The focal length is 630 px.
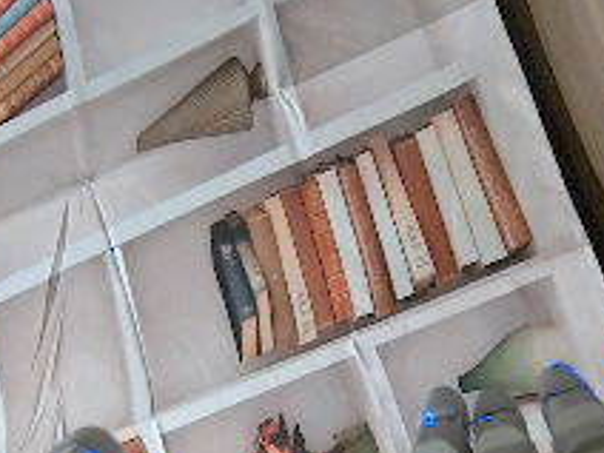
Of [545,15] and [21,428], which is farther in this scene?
[21,428]

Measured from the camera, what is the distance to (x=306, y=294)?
52.5 cm

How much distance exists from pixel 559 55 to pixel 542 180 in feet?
0.285

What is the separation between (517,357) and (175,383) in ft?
0.938

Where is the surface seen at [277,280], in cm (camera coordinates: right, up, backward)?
(-1.9, -4.5, -53.7)

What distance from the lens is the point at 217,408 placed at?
1.711 feet

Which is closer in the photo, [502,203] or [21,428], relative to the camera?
[502,203]

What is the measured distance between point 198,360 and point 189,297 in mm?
52

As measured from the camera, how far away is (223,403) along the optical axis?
52.1 centimetres

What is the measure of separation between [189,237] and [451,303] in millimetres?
240

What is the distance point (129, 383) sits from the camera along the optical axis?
55.4 cm

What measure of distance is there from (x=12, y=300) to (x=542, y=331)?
0.479 metres

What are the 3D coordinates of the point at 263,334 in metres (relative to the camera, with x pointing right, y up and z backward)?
(-0.031, -0.086, -0.527)

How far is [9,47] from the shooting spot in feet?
2.273

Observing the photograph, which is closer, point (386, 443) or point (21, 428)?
point (386, 443)

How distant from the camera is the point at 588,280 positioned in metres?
0.452

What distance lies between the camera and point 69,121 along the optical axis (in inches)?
25.48

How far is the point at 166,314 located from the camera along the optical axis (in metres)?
0.561

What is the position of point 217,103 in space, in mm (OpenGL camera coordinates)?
(-75, 98, -597)

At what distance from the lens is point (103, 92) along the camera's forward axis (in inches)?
25.39

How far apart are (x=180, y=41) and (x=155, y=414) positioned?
32.5 centimetres
